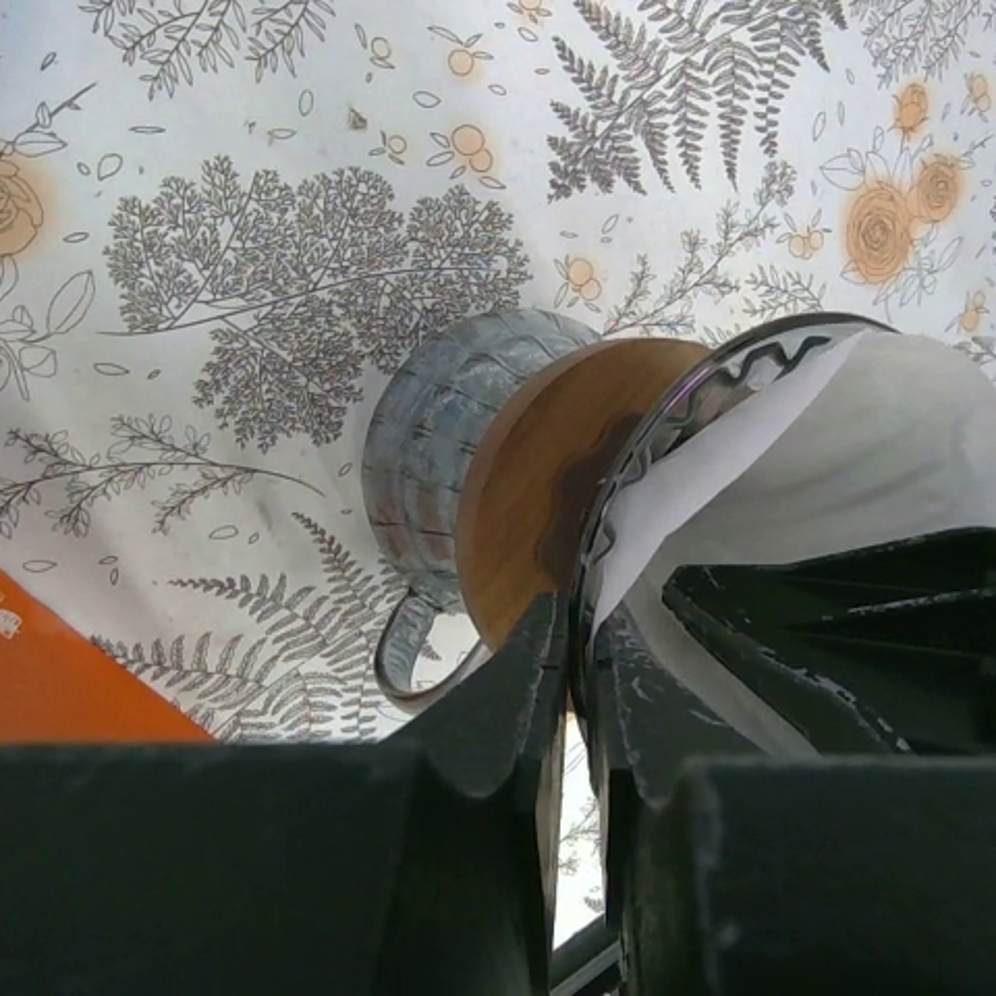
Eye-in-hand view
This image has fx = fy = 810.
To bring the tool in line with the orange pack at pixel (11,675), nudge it left.
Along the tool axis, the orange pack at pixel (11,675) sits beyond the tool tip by 20 millimeters.
